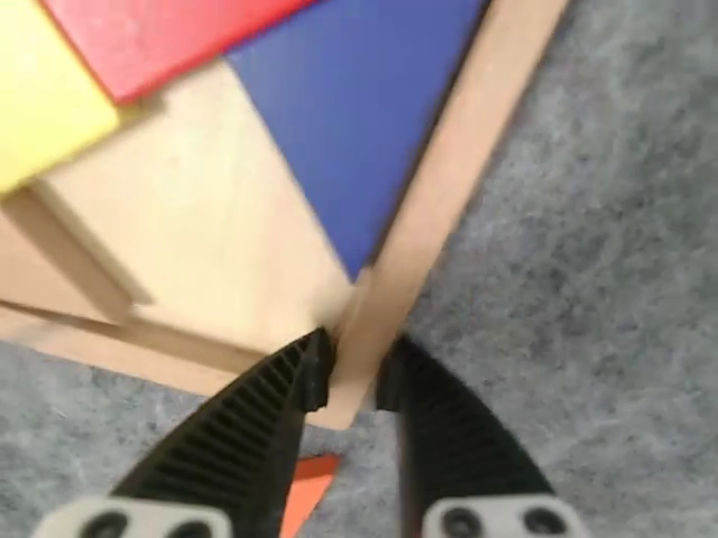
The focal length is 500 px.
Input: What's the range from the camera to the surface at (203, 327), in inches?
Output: 5.1
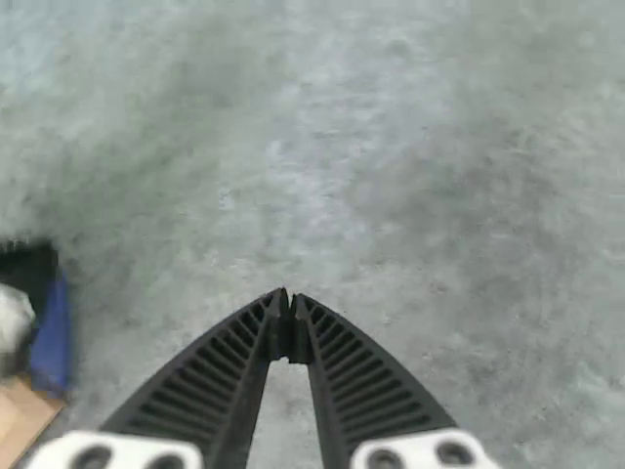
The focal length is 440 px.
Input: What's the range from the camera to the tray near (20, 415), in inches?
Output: 7.8
